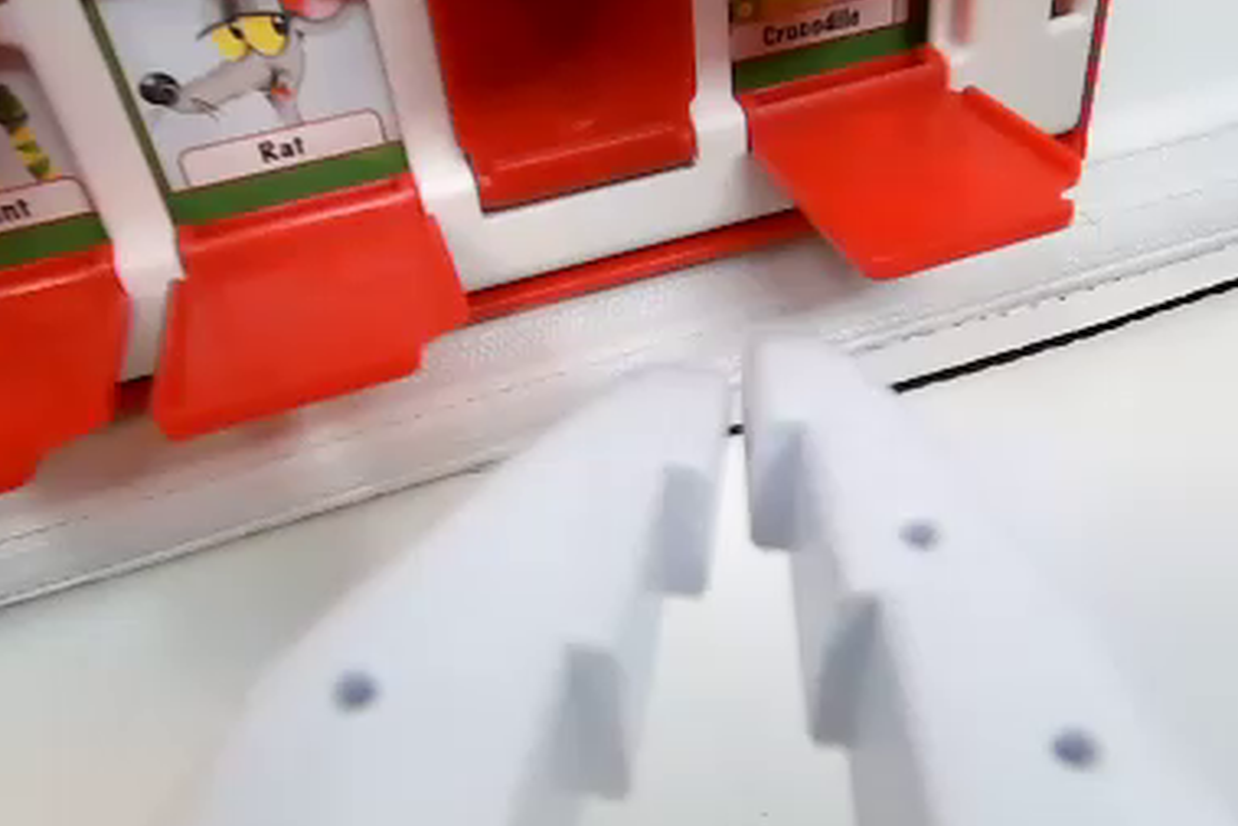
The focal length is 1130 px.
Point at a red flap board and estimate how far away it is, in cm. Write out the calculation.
Location: (308, 301)
Edge pixels: (164, 340), (447, 262)
Size in the image = sqrt((447 - 164)^2 + (340 - 262)^2) = 294 px
Actual size: about 2.8 cm
Distance = focal length * actual size / size in the image = 1130 * 2.8 / 294 = 10.8 cm
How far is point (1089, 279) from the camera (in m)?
0.158
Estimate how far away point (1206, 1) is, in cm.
15.8
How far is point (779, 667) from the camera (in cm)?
15.9
